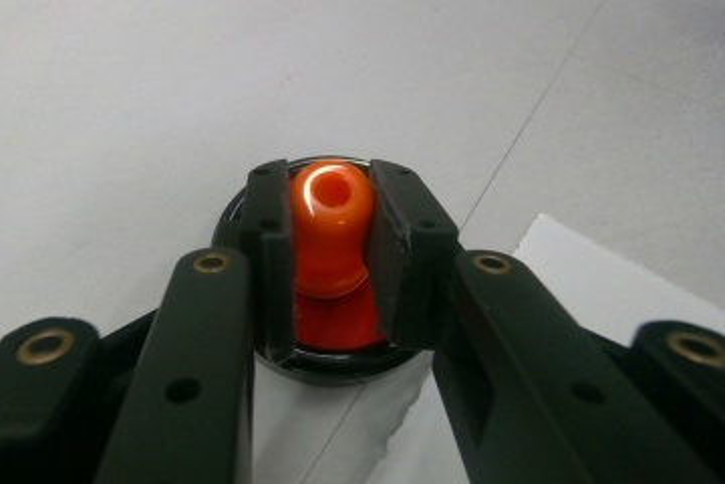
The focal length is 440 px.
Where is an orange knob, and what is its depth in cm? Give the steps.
Position in the image: (331, 194)
Edge pixels: (332, 160), (332, 297)
Apparent size = 297 − 160 = 137 px
Physical size ≈ 3.4 cm
Distance = focal length × physical size ÷ apparent size = 440 × 3.4 ÷ 137 = 10.9 cm
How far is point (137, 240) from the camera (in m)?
0.137
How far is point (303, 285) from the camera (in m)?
0.108
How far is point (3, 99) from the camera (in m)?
0.169
